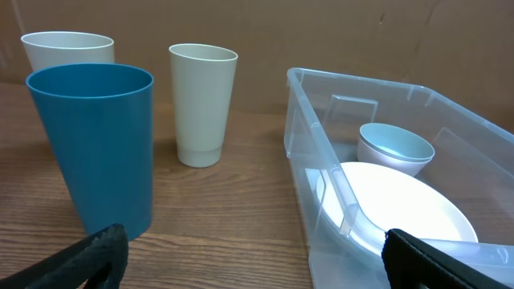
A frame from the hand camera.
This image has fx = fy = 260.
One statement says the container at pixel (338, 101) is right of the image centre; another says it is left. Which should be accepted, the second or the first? The first
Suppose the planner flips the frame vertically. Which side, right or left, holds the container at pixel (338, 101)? Right
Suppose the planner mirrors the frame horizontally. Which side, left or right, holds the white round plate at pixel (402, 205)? Left
